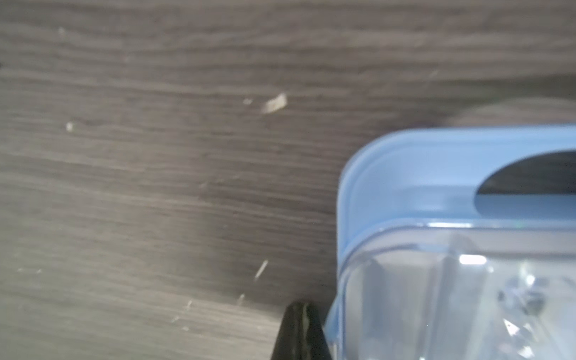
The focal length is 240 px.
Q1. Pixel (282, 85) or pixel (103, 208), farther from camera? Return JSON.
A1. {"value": "pixel (103, 208)"}

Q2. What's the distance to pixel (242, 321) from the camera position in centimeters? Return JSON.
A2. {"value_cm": 10.0}

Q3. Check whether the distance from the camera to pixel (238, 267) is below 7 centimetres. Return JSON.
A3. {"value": false}

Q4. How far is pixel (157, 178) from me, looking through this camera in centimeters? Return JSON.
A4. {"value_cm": 8.3}

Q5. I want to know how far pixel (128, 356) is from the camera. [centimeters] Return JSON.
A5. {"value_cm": 12.1}

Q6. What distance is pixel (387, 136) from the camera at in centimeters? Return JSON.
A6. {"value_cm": 6.6}

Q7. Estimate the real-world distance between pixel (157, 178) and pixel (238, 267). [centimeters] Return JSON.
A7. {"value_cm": 4.2}

